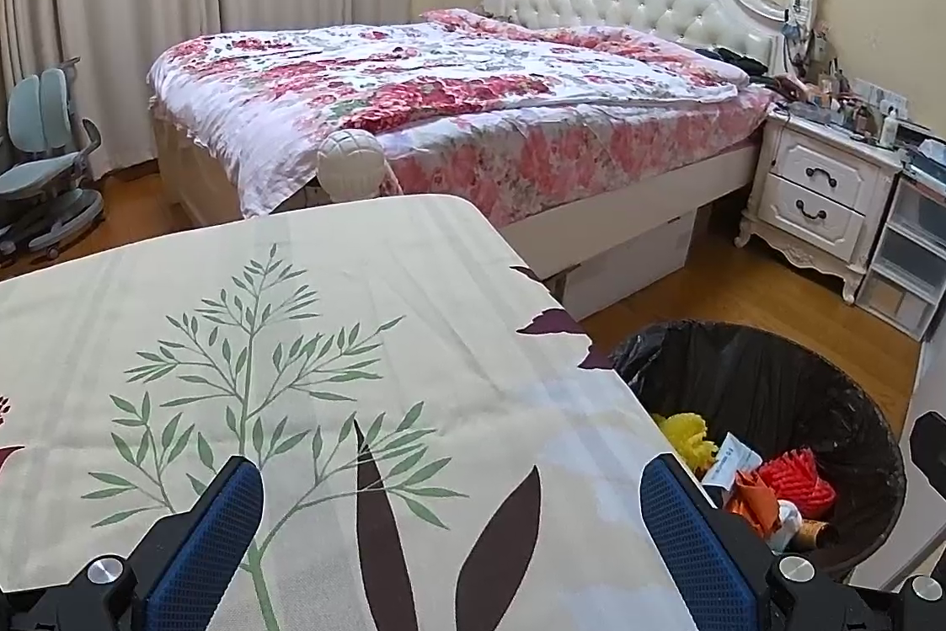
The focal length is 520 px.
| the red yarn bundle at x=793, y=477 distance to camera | 14 inches. |
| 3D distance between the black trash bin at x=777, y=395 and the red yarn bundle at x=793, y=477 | 3 inches. |
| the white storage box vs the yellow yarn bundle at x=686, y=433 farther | The white storage box. |
